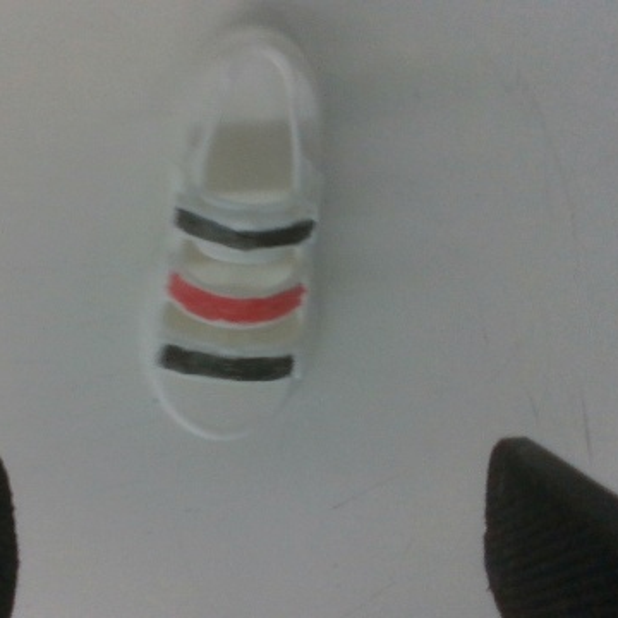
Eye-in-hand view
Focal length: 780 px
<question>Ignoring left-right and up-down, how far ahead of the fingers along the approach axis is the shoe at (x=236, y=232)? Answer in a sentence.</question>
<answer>Measured along the approach axis, the fingertips are short of the shoe at (x=236, y=232) by 102 mm.</answer>
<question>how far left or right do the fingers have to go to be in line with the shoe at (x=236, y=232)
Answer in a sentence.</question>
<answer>The left/right gap between the gripper fingers and the shoe at (x=236, y=232) measures 3 mm to the left.</answer>
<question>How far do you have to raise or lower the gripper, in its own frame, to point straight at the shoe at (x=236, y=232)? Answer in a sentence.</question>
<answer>In the end effector frame, the vertical misalignment between the approach axis and the shoe at (x=236, y=232) is 13 mm up.</answer>
